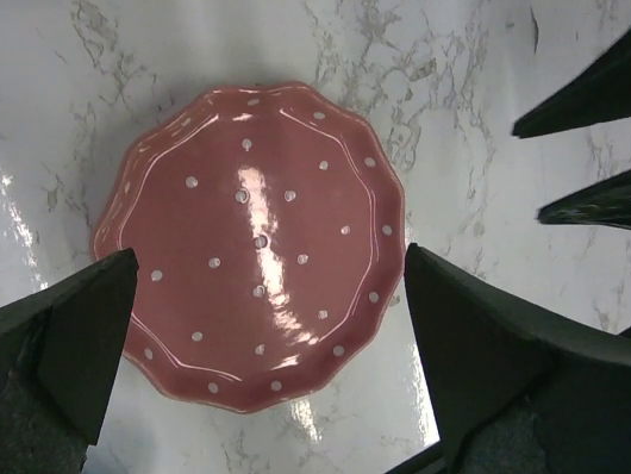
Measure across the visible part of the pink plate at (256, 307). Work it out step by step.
True size ≈ 19.5 cm
Edges: (210, 91), (300, 396)
Size in pixels = sqrt((300 - 210)^2 + (396 - 91)^2) = 318 px
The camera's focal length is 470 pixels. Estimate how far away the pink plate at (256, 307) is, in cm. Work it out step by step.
Distance = focal length * true size / size in pixels = 470 * 19.5 / 318 = 28.8 cm
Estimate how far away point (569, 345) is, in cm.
7.1
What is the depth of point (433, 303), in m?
0.12
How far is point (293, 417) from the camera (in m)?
0.33
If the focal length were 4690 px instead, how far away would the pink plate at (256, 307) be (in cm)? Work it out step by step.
Distance = focal length * true size / size in pixels = 4690 * 19.5 / 318 = 287.6 cm
